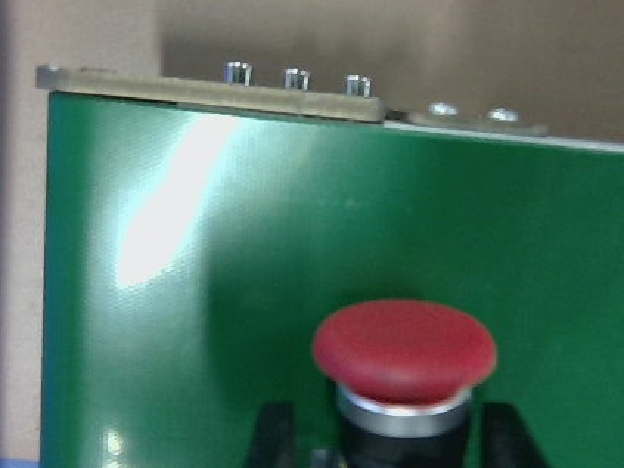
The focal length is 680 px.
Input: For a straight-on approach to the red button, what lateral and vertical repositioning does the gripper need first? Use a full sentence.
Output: Depth aside, aligning with the red button needs a move of 0.2 centimetres to the right and 2.7 centimetres up.
